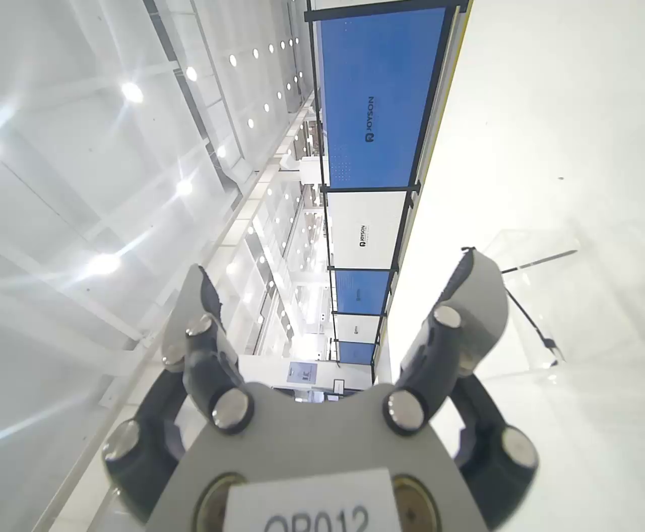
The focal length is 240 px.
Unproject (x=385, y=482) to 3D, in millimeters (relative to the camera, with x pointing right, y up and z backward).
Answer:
(12, -46, -45)

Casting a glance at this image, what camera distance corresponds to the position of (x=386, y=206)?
108.50 inches

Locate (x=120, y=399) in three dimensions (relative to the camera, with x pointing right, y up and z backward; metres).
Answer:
(-3.367, -2.389, -3.617)

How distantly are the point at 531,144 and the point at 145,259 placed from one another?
4.579 metres

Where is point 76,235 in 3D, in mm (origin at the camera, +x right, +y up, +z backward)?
(-3108, 227, -2763)

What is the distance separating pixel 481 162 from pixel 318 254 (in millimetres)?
6183

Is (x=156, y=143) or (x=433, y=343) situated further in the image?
(x=156, y=143)

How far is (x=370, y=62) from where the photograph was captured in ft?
5.947

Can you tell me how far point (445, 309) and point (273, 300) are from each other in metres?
6.618

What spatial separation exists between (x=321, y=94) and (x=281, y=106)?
532.3cm

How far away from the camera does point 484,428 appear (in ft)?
0.229

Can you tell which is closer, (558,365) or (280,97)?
(558,365)

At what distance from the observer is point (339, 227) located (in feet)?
10.151

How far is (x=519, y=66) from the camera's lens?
209 millimetres

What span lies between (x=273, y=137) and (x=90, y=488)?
7247 mm

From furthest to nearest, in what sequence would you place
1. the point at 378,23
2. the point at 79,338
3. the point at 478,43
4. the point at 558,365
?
1. the point at 79,338
2. the point at 378,23
3. the point at 478,43
4. the point at 558,365

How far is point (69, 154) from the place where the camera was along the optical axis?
262.4cm

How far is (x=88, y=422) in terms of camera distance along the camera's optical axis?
121.93 inches

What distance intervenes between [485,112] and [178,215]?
4746 millimetres

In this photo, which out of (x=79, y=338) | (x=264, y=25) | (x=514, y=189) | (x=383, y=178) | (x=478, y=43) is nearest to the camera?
(x=514, y=189)

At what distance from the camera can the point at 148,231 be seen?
358.5 centimetres

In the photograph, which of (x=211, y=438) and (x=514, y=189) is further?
(x=514, y=189)

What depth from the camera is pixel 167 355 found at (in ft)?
0.260
